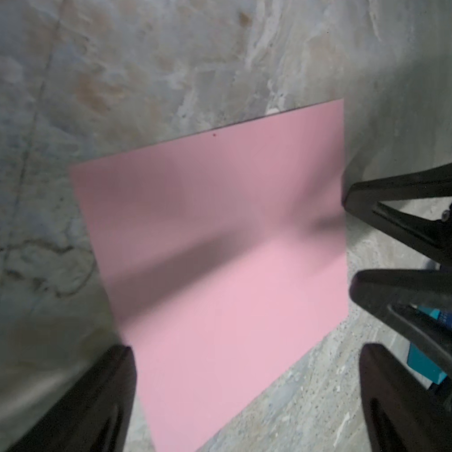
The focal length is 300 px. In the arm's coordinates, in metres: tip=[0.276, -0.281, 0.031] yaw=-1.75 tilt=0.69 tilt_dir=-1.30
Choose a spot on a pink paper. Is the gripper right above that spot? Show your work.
Pink paper: at (221, 249)
Spot straight below the gripper: (204, 317)
Error right in the image: about 0.008 m
Error up in the image: about 0.024 m
Image right, in the arm's axes = (cos(yaw), sin(yaw)) = (cos(-1.75), sin(-1.75)) = (-0.178, -0.984)
Image up, in the arm's axes = (-sin(yaw), cos(yaw)) = (0.984, -0.178)
Move = error right * image right + error up * image up = 0.008 * (-0.178, -0.984) + 0.024 * (0.984, -0.178) = (0.022, -0.012) m
New position = tip + move = (0.276, -0.281) + (0.022, -0.012) = (0.298, -0.293) m
Distance to move = sqrt(0.022^2 + (-0.012)^2) = 0.025 m
Lined up (within 0.02 m)? 0.025 >= 0.02, so no
